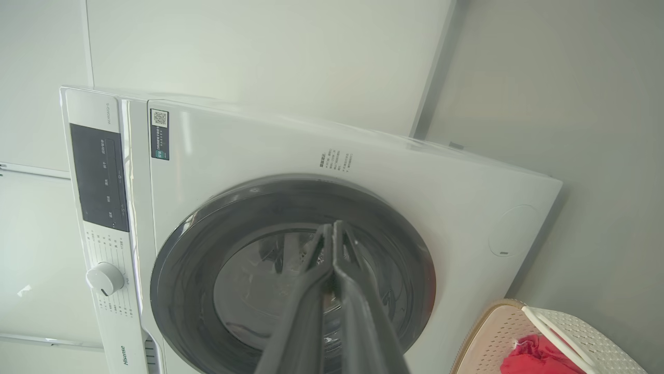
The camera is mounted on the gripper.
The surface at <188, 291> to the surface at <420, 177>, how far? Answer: Around 15.9 inches, point to point.
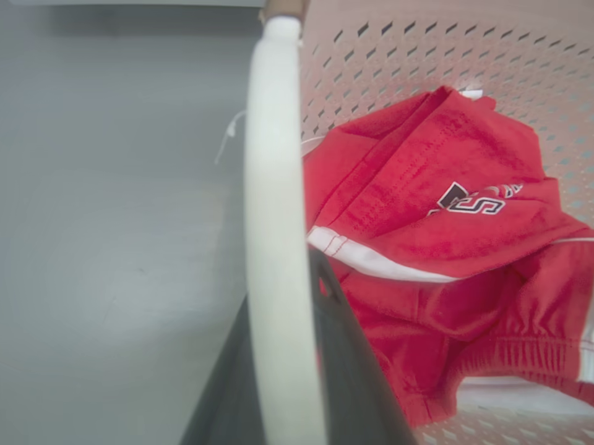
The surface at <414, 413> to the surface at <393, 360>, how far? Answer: Around 1.2 inches, point to point.
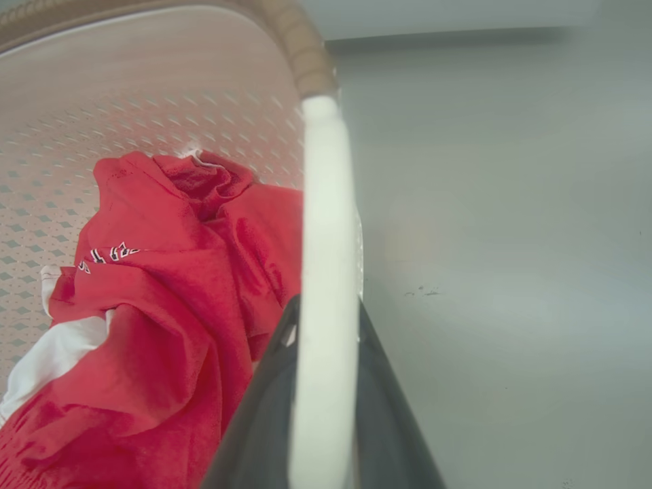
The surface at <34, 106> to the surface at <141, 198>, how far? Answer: Around 3.1 inches, point to point.
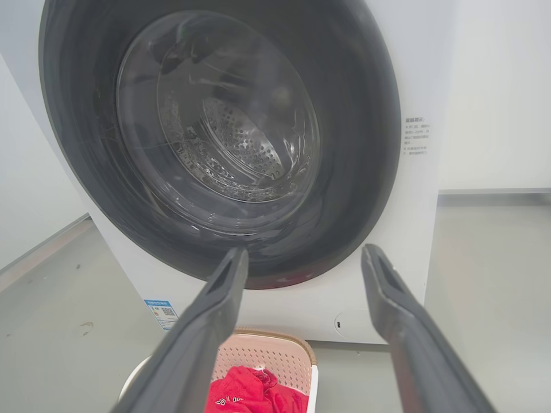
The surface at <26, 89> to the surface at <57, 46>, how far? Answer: Around 4.3 inches, point to point.
